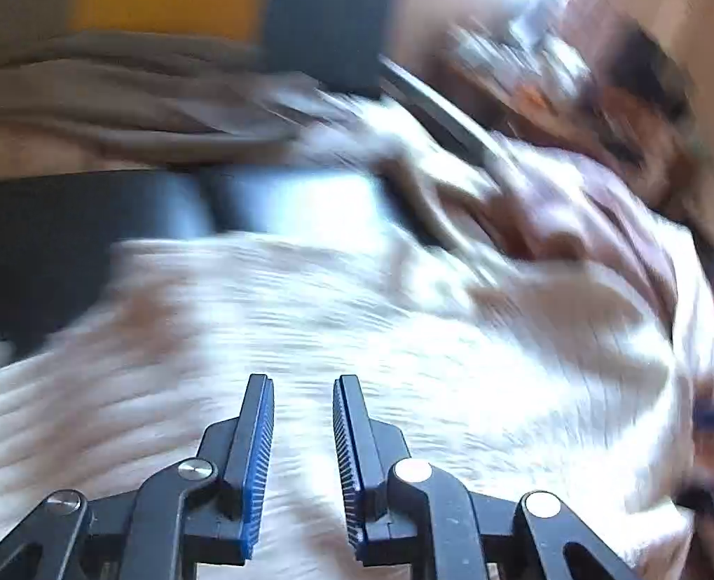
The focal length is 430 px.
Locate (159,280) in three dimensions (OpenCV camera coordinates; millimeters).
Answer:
(-124, -5, 254)

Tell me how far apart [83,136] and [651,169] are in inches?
88.57

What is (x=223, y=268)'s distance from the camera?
278 millimetres

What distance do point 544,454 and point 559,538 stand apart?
0.790 feet

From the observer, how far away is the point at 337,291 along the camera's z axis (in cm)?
30.2

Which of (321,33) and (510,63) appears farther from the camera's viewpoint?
(510,63)

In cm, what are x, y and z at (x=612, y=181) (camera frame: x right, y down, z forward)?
(32.2, -12.8, 46.1)

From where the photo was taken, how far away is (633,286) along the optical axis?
382 mm

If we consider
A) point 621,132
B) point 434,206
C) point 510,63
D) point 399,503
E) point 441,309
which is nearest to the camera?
point 399,503

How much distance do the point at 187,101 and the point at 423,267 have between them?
0.498m

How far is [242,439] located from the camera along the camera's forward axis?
0.285 ft

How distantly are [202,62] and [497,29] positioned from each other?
1.197 m

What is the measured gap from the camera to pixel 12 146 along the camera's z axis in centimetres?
43.4

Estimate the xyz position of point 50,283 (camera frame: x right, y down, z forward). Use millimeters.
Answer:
(-203, -2, 237)

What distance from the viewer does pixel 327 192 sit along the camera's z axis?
428mm

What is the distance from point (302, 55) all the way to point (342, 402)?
0.908 meters

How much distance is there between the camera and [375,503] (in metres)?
0.075

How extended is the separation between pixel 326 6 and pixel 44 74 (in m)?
0.602

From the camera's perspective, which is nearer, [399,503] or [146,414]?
[399,503]

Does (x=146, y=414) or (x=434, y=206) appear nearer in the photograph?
(x=146, y=414)

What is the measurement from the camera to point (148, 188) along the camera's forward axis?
13.38 inches

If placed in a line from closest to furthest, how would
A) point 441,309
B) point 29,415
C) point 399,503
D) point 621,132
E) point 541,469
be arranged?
point 399,503 < point 29,415 < point 541,469 < point 441,309 < point 621,132

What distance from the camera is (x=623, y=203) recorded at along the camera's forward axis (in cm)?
43.8
